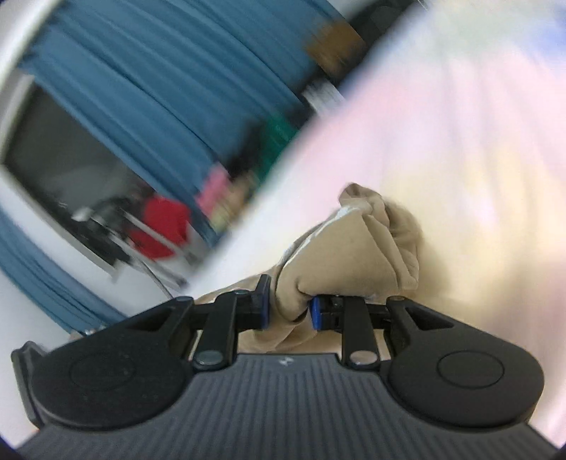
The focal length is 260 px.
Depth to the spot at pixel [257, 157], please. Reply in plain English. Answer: I'd say 118.8 cm.
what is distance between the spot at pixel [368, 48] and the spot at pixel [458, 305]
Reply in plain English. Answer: 94.3 cm
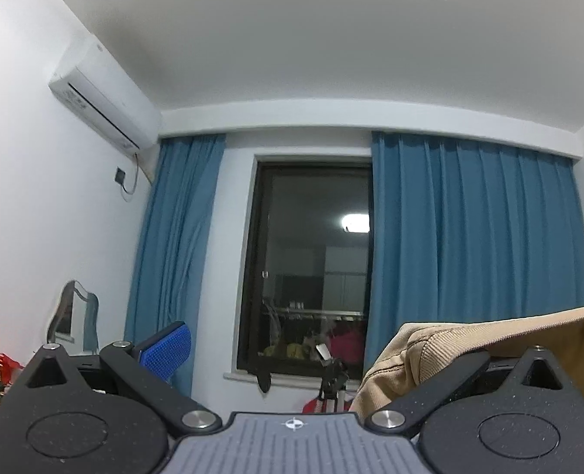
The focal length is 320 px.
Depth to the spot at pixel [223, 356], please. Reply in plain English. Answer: I'd say 191.3 cm.
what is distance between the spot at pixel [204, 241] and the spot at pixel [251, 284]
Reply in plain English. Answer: 42.2 cm
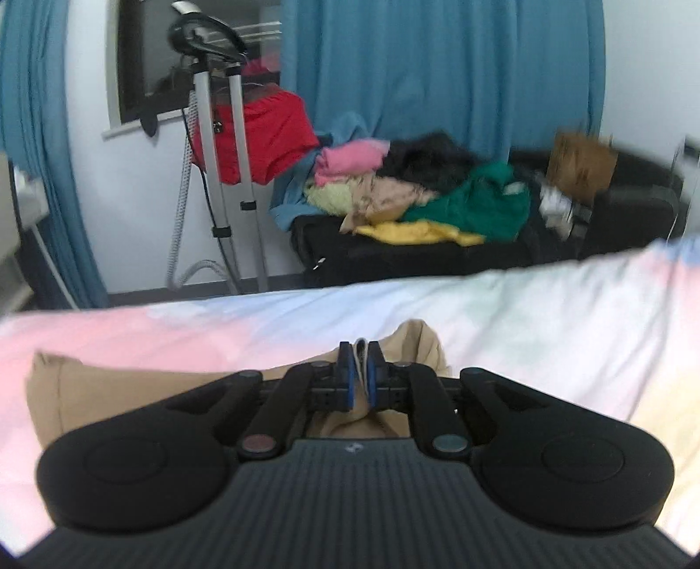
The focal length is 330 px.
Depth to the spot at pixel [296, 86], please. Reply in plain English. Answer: I'd say 102.0 cm.
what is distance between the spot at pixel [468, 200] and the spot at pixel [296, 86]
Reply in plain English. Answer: 72.7 cm
